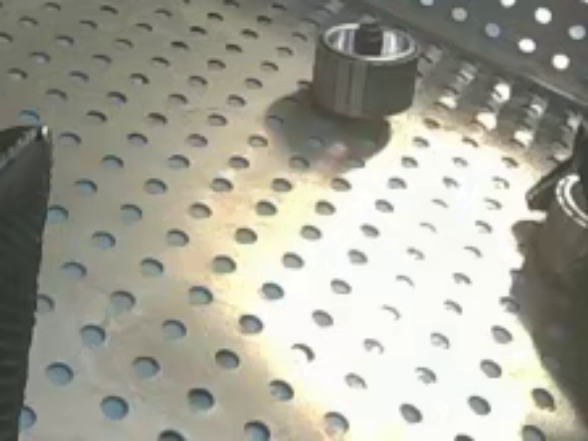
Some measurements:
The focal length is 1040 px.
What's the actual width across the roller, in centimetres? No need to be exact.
Roughly 4 centimeters.

